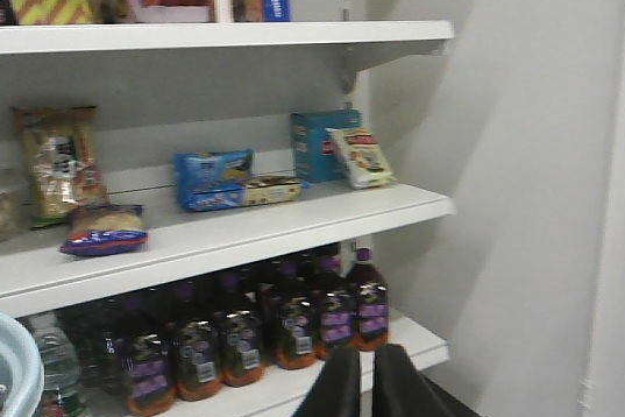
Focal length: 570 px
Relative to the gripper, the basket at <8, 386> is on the left.
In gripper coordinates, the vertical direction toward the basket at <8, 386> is down.
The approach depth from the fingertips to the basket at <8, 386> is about 161 millimeters.
